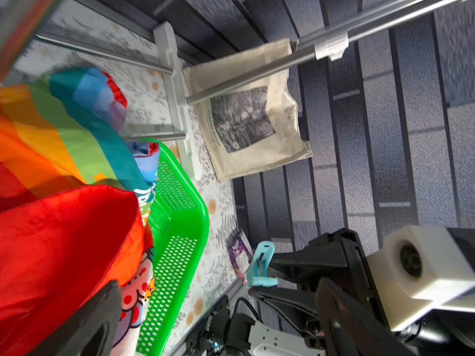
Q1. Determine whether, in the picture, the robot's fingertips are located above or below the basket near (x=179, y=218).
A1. In the picture, the robot's fingertips are below the basket near (x=179, y=218).

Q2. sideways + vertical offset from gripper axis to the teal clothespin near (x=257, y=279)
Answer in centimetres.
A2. Move the gripper 3.3 cm to the right and 6.0 cm down.

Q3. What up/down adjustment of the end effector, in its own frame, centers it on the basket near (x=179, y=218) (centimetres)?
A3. In the gripper's frame, the vertical correction needed to align with the basket near (x=179, y=218) is 23.8 cm down.

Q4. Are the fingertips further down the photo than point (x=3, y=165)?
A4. Yes.

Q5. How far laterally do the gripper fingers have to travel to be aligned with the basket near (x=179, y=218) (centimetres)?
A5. Just about 8.9 cm to the left.

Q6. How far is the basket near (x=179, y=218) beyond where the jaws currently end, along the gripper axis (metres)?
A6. Around 0.339 m forward.

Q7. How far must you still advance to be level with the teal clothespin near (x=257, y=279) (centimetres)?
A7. Looks like 4.9 cm.

